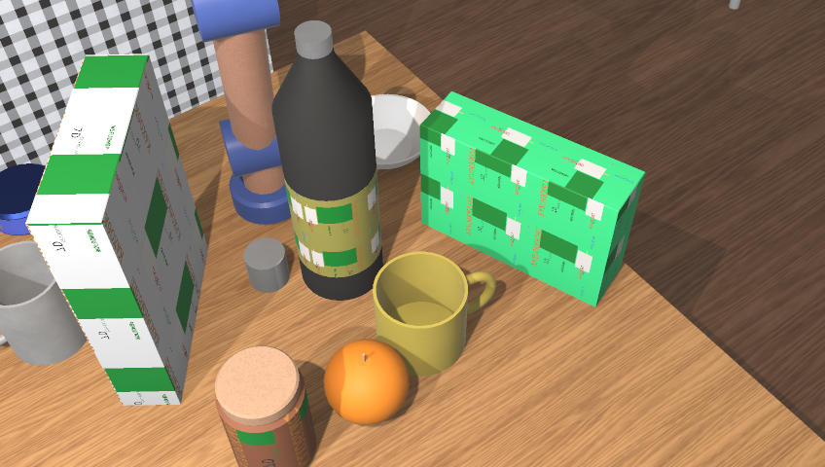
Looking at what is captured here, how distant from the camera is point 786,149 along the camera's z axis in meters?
2.258

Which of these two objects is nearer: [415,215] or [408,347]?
[408,347]

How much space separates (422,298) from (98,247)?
0.354 meters

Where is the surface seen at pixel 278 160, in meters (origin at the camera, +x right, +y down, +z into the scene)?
(-0.141, -0.077, 0.947)

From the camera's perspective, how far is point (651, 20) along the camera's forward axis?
2601 millimetres

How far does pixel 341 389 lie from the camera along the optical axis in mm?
799

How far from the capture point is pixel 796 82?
7.938 ft

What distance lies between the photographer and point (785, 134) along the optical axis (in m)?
2.291

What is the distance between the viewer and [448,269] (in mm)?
872

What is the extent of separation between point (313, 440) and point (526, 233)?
29.4 cm

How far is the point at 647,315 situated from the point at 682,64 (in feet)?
5.659

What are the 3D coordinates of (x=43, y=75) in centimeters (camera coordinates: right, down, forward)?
(-56.9, -24.4, 138.4)

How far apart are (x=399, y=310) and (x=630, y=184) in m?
0.265

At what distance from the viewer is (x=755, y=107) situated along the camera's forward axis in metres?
2.358

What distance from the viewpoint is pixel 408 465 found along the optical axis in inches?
32.18

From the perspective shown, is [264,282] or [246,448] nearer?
[246,448]

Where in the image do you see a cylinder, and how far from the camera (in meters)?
(267,265), 0.918 meters

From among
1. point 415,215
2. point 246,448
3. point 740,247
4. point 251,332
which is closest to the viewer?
point 246,448
